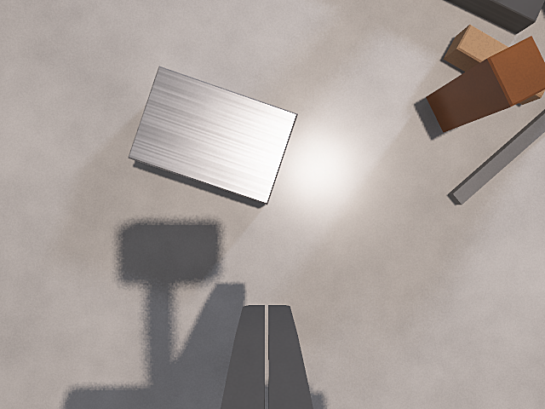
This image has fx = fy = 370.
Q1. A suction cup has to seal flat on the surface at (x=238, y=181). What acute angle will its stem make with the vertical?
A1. 0°.

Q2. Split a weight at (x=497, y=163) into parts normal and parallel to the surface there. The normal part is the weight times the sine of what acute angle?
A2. 89°.

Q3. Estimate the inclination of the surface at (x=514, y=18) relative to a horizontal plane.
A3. 90°.

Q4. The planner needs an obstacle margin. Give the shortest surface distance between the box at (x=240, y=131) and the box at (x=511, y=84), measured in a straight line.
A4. 0.079 m.

